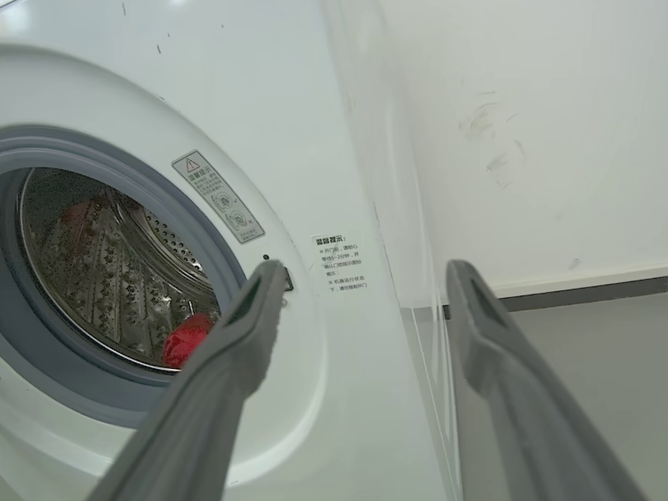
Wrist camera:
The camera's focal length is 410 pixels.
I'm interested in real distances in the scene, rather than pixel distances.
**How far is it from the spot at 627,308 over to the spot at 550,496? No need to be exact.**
My estimate is 102 cm.

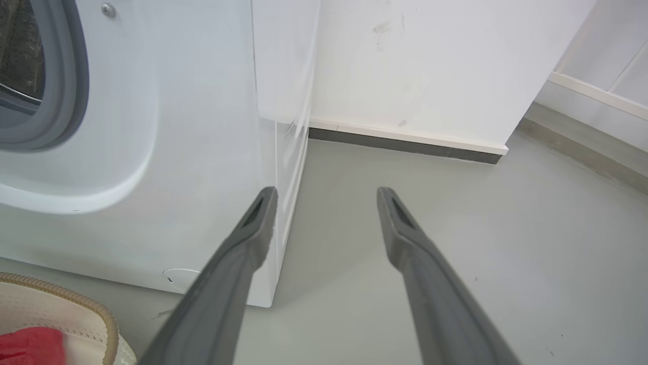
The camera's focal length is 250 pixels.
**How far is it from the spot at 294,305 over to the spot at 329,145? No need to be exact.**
My estimate is 55 cm.

